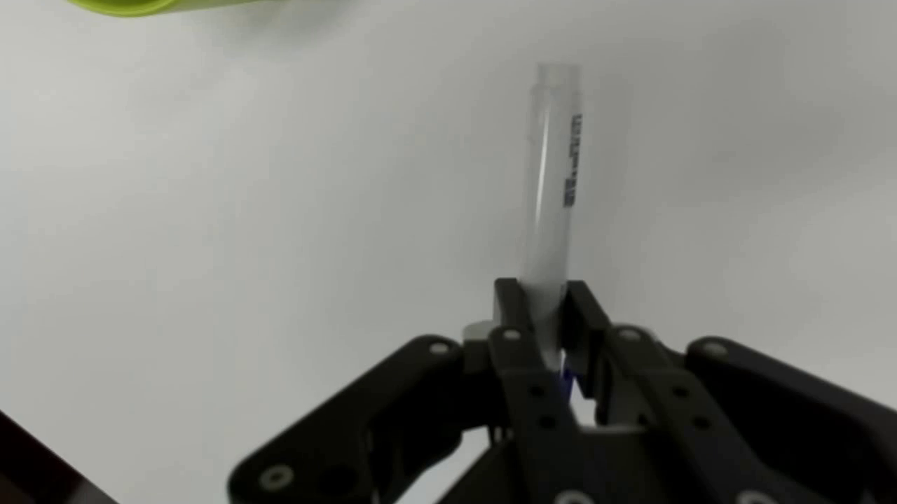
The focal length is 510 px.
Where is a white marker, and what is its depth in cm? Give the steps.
Location: (552, 156)
Edges: (526, 214), (570, 217)
Apparent span = sqrt((570 - 526)^2 + (217 - 214)^2) = 44 px
Actual span: about 1.4 cm
Depth = focal length * actual span / apparent span = 510 * 1.4 / 44 = 16.2 cm
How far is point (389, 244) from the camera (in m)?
0.315
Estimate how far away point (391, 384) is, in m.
0.107
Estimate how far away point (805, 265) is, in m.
0.287
